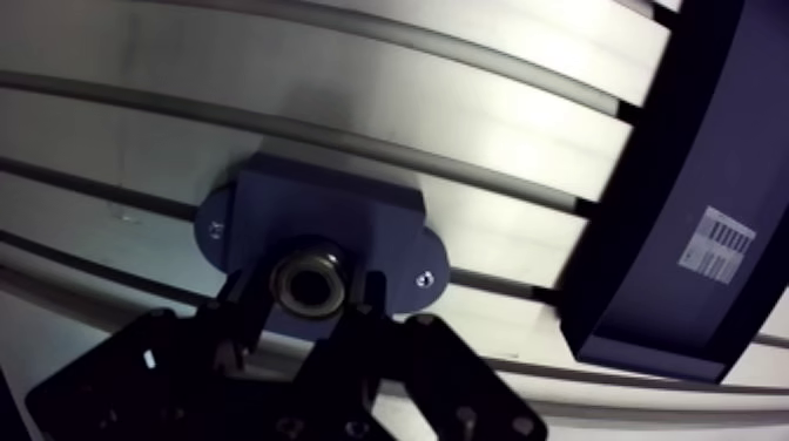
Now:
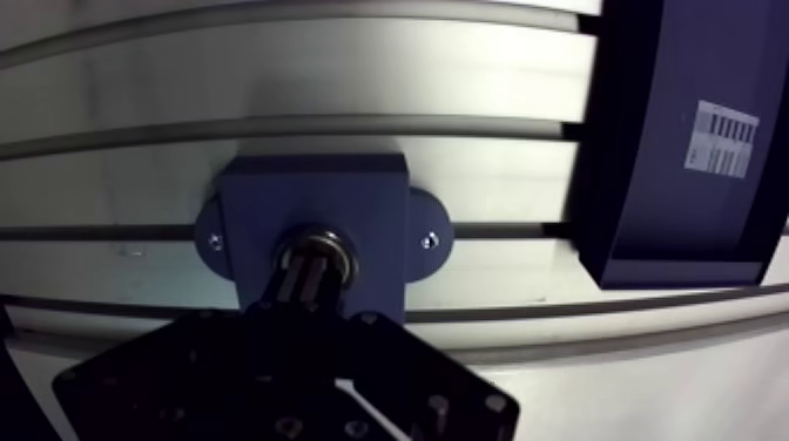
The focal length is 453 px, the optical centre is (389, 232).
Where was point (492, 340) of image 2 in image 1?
hidden
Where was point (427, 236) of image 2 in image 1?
[424, 274]
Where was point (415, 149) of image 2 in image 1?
[434, 190]
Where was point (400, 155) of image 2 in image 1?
[419, 192]
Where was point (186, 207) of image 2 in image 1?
[194, 187]
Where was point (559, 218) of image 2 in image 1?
[551, 285]
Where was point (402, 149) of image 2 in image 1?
[421, 187]
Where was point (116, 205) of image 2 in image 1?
[124, 168]
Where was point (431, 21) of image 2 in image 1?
[485, 73]
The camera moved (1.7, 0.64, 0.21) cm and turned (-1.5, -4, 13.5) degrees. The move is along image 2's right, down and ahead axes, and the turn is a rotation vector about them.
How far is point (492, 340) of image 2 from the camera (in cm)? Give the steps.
Same point in image 1: hidden, so can't triangulate
Depth by eye ≈ 24.2 cm
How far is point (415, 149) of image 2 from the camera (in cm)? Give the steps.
Same point in image 1: (434, 190)
Lens distortion: small
With the camera's turn undone = (434, 190) rotated by (1.5, 4, -13.5) degrees = (453, 164)
Disparity in x = 453 − 415 = 38 px
Pixels from centre = 453 − 389 = 64 px
Depth = (focal length × move right − pixels from centre × move ahead) ÷ disparity = (453 × 1.7 − 64 × 0.21) ÷ 38 = (770.1 − 13.44) ÷ 38 = 756.66 ÷ 38 = 19.9 cm
